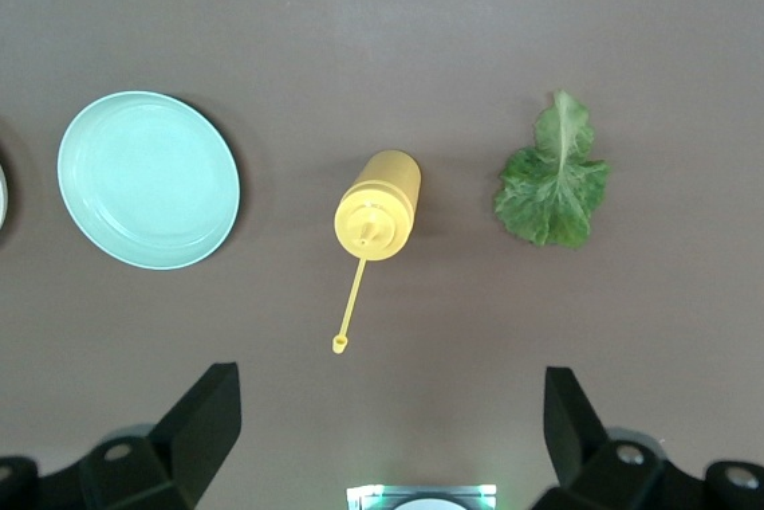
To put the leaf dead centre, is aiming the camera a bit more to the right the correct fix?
yes
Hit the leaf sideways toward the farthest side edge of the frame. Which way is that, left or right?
left
